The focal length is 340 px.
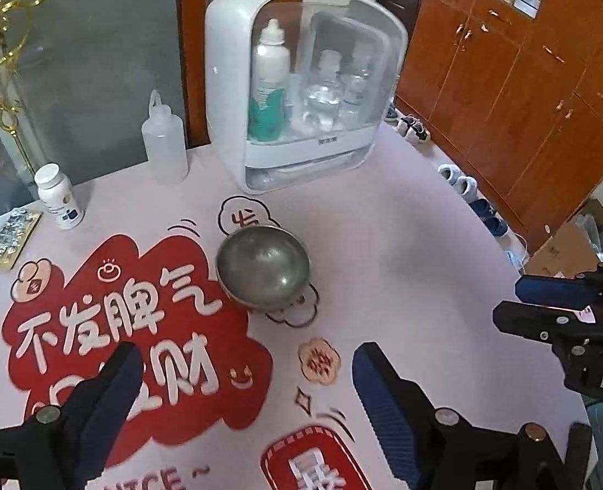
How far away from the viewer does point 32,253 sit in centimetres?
38.4

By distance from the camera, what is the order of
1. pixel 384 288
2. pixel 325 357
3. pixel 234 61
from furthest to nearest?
1. pixel 384 288
2. pixel 325 357
3. pixel 234 61

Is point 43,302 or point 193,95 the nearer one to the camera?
point 43,302

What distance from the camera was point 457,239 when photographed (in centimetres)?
54.0

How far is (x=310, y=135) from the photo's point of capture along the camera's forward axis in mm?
442

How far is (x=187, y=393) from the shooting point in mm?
332

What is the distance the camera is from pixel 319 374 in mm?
374

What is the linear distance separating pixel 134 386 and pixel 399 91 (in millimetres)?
2411

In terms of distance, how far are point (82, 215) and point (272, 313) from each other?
31.9 centimetres

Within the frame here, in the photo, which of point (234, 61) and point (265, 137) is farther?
point (265, 137)

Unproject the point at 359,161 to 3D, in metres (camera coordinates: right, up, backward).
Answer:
(0.104, 0.144, -0.571)

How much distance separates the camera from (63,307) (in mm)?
353

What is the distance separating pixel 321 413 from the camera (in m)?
0.349

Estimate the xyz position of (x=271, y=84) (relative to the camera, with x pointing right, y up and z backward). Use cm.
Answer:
(-3.1, 19.8, -38.6)

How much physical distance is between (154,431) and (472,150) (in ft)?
6.771

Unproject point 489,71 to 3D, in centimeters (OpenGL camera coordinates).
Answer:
(105.9, 92.9, -145.4)

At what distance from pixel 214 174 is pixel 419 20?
6.438 ft

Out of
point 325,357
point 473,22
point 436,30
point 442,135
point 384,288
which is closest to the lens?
point 325,357

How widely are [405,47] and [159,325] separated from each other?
49.4 centimetres

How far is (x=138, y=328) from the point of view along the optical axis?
36.2cm

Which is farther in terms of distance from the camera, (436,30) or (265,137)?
(436,30)

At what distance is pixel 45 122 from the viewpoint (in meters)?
0.395

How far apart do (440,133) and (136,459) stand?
2208mm
